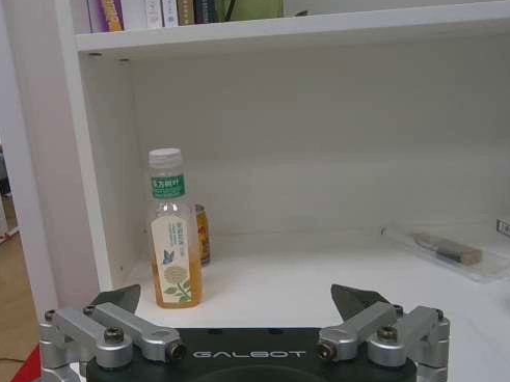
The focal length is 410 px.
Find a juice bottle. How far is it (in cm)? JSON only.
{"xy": [173, 229], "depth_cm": 49.9}
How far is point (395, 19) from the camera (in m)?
0.447
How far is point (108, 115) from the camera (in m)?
0.577
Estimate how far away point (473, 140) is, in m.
0.709
